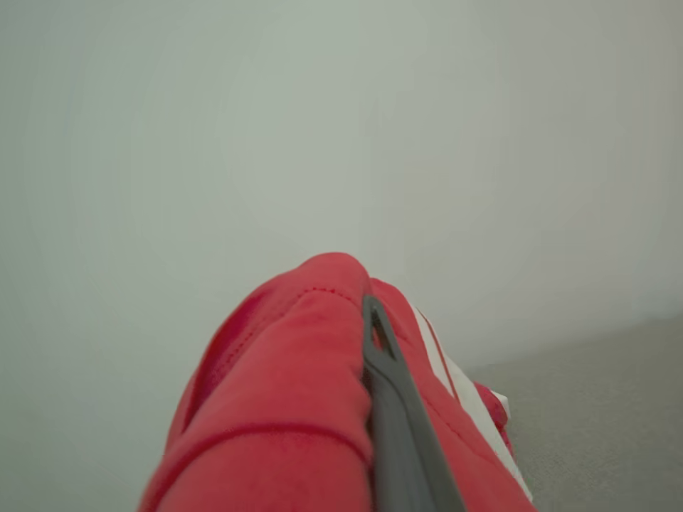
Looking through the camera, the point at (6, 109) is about 20 in away.
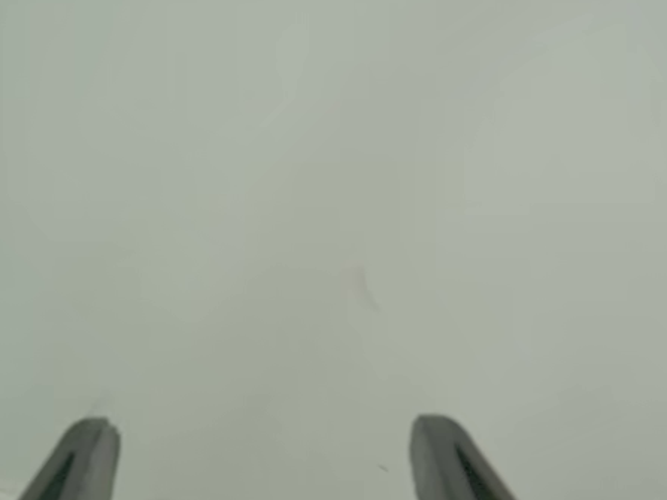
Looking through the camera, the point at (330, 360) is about 26 in away.
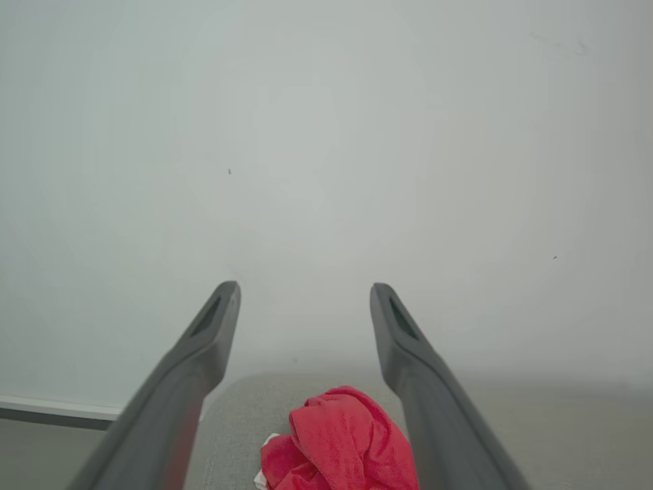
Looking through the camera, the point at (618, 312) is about 22 in away.
